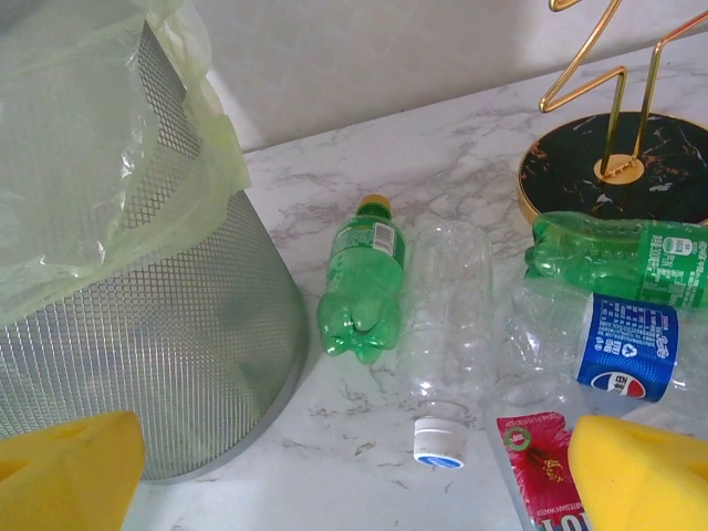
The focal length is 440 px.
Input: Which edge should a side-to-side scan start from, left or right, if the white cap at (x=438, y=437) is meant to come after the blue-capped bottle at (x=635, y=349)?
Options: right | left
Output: right
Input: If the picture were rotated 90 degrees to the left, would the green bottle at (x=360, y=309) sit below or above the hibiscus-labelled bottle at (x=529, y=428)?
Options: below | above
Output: below
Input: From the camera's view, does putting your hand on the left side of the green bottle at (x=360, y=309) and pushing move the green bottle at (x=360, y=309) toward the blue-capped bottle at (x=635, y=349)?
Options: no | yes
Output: yes
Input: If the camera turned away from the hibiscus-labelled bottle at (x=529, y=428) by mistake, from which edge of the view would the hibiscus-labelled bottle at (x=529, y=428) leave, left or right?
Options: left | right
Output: right
